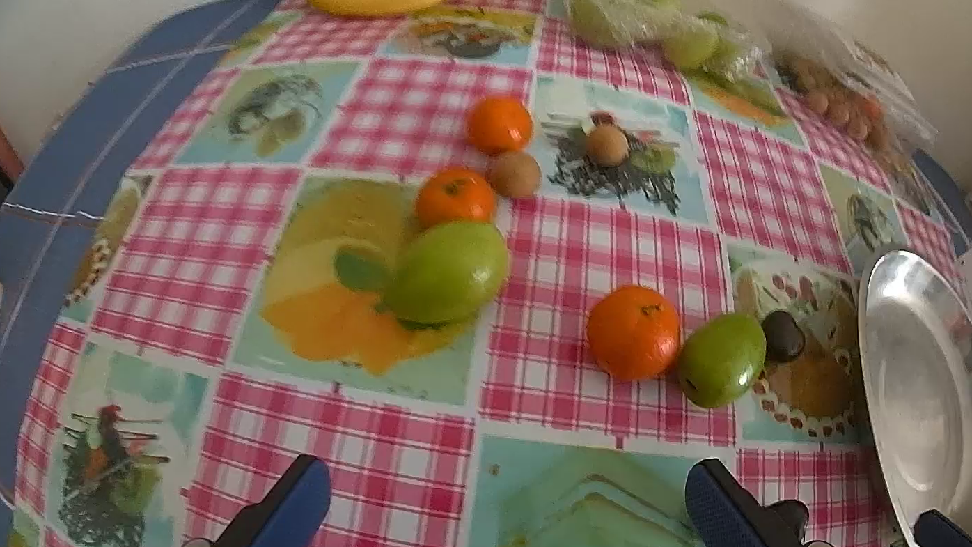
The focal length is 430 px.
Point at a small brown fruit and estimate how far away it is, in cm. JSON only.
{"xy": [514, 174], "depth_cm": 20.6}
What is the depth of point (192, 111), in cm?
24.4
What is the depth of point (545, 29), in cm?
31.0
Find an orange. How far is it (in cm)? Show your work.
Location: (634, 325)
Edges: (633, 285), (633, 380)
Apparent span = 380 - 285 = 95 px
Actual span: about 3.9 cm
Depth = focal length * actual span / apparent span = 430 * 3.9 / 95 = 17.7 cm
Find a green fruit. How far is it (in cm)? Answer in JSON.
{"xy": [723, 353], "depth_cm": 16.2}
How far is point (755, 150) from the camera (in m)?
0.27
